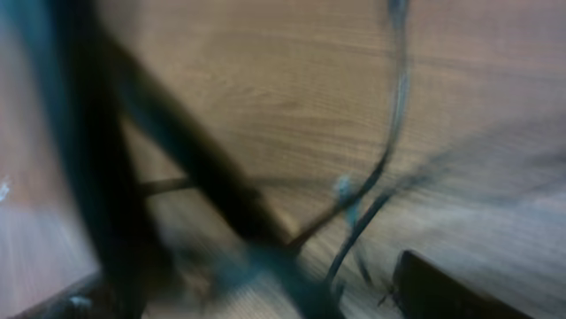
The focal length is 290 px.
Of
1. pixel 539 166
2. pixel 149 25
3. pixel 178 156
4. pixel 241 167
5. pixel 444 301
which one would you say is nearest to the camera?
pixel 444 301

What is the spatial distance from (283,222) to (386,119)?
150mm

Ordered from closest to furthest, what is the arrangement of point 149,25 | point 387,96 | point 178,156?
1. point 387,96
2. point 178,156
3. point 149,25

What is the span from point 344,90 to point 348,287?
0.206 m

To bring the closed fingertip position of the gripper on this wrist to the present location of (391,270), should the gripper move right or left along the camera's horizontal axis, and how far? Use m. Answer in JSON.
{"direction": "right", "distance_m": 0.091}

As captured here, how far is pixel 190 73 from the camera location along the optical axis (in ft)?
1.634

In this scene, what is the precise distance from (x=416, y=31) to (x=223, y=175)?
28.0 cm

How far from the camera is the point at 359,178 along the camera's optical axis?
0.279m

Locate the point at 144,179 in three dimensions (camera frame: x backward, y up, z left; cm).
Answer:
(-43.9, -3.3, 20.9)

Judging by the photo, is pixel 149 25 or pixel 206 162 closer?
pixel 206 162

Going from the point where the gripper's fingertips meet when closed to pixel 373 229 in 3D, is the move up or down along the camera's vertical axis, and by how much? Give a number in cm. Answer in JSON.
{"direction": "down", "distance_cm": 2.8}

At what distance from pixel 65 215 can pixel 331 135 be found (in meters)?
0.501

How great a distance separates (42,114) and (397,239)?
84.0 centimetres

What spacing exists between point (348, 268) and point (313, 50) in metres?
0.270

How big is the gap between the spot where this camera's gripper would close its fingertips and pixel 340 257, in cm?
18.0

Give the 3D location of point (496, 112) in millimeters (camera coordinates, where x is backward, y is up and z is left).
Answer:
(-244, 39, -185)

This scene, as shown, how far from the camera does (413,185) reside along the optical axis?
0.828 ft

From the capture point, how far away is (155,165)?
443 mm

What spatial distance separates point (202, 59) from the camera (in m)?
0.499

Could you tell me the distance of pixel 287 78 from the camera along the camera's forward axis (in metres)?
0.380

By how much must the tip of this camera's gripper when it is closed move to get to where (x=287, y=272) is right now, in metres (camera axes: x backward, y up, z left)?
(-0.181, -0.075, -0.007)

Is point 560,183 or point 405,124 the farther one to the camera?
point 405,124

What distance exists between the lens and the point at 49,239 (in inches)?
19.88

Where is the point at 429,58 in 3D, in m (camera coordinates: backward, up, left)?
(-0.293, 0.103, -0.153)

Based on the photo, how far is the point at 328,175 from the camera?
0.972ft

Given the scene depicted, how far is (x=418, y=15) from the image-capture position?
12.64 inches

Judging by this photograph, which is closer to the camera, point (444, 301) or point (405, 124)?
point (444, 301)
